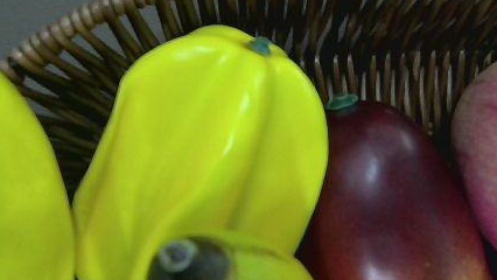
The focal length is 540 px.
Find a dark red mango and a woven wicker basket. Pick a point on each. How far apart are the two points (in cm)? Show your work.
Dark red mango: at (392, 250), depth ≈ 15.0 cm
Woven wicker basket: at (397, 30), depth ≈ 19.1 cm
Difference in the image plane ≈ 6.7 cm
Depth difference = 19.1 − 15.0 = 4.1 cm
Straight-line distance = √(difference in the image plane² + depth difference²) = √(6.7² + 4.1²) = 7.9 cm
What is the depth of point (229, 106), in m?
0.14
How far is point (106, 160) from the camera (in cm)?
14.8
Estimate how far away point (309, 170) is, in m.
0.15
